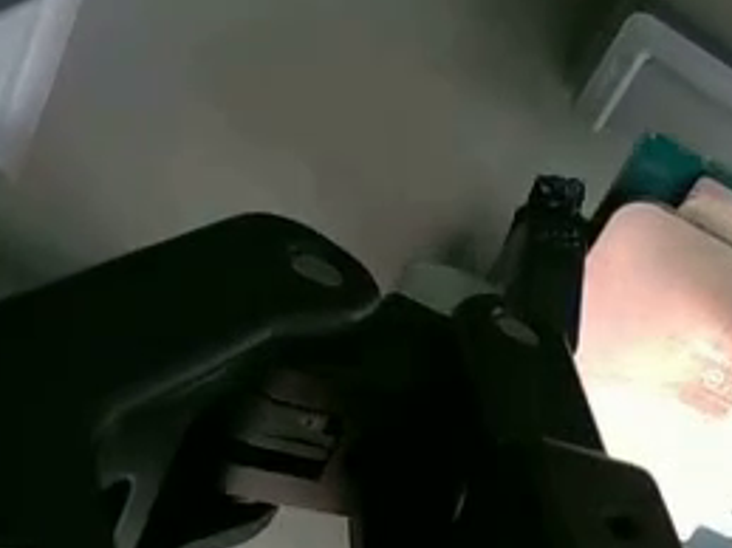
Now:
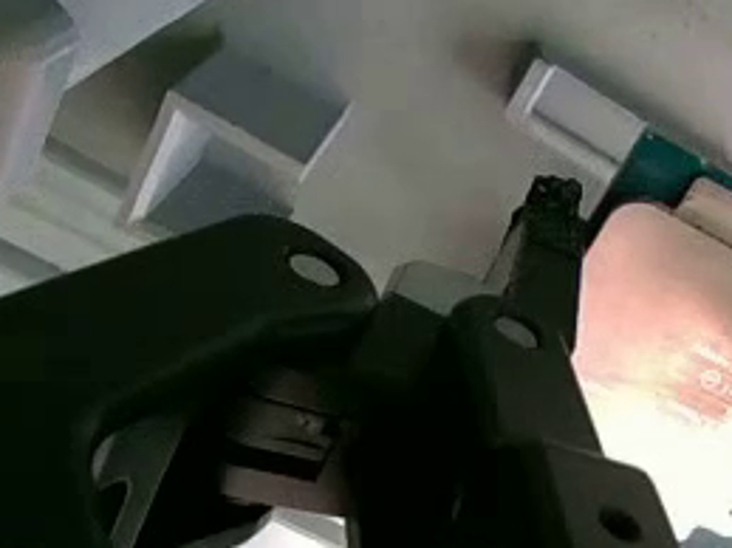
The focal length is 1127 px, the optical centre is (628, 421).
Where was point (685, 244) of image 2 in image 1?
moved
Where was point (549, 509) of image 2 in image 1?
on the gripper
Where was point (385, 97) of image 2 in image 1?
hidden
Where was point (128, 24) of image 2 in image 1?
out of view
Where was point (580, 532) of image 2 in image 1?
on the gripper
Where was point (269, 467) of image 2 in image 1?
on the gripper
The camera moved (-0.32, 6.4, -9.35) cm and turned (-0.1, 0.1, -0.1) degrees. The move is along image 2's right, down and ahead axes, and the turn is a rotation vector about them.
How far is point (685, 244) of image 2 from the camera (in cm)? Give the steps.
Match in image 1: it moved, so can't triangulate
Estimated depth ≈ 13.6 cm
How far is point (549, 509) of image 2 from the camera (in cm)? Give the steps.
Match in image 1: it moves with the camera, so can't triangulate
Estimated depth ≈ 8.4 cm
